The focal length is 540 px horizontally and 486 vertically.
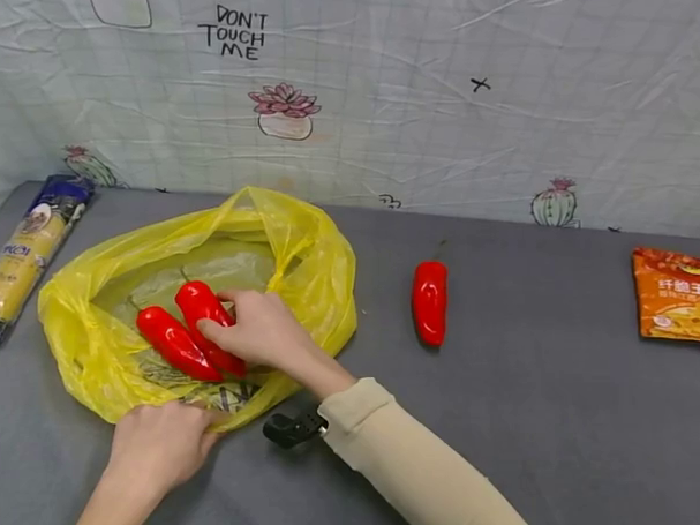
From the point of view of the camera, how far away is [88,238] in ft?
2.298

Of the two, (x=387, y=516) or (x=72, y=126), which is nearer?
(x=387, y=516)

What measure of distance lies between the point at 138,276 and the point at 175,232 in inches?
3.14

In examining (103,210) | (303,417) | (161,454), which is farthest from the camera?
(103,210)

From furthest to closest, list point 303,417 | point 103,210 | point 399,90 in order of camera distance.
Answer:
point 103,210
point 399,90
point 303,417

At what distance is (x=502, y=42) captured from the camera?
0.575m

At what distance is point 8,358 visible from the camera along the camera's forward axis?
0.572 m

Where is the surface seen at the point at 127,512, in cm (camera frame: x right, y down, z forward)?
(-16.6, 20.7, 38.4)

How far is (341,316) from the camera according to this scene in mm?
592

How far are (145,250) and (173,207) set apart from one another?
0.546ft

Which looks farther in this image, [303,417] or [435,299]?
[435,299]

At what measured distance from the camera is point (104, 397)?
0.509 meters

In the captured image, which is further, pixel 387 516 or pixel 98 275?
pixel 98 275

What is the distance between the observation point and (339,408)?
0.447 m

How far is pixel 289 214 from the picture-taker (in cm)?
66.8

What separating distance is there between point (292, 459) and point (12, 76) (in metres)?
0.557

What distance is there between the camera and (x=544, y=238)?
78.8 cm

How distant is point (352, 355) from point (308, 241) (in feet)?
0.544

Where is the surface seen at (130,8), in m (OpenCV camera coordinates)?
(-0.225, -0.286, 0.551)

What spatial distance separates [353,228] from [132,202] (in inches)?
12.59

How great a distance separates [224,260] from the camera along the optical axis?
68.4 centimetres

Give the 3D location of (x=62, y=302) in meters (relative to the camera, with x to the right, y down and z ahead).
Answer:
(-0.287, 0.044, 0.517)

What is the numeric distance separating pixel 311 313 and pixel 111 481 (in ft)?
0.893
